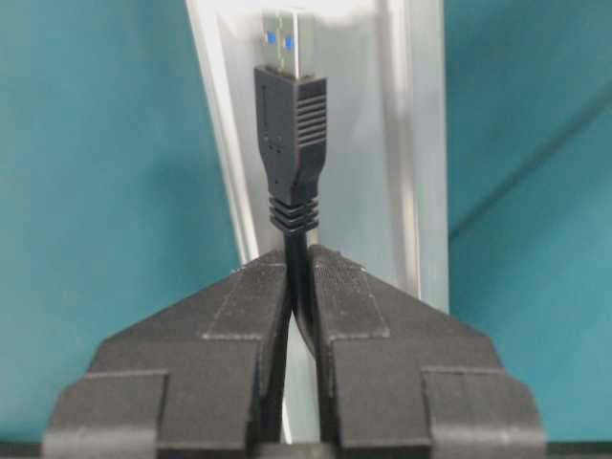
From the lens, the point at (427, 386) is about 79 mm away.
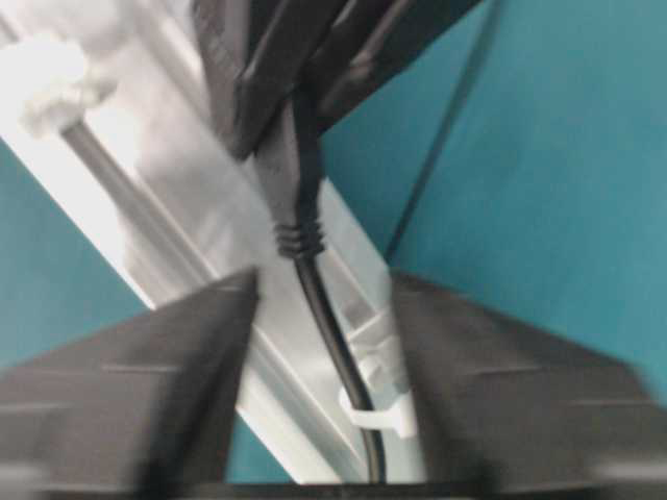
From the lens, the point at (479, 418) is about 89 mm away.
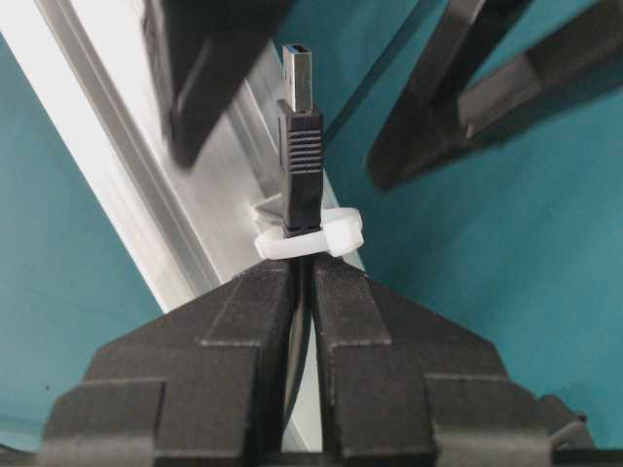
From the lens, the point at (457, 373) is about 81 mm away.
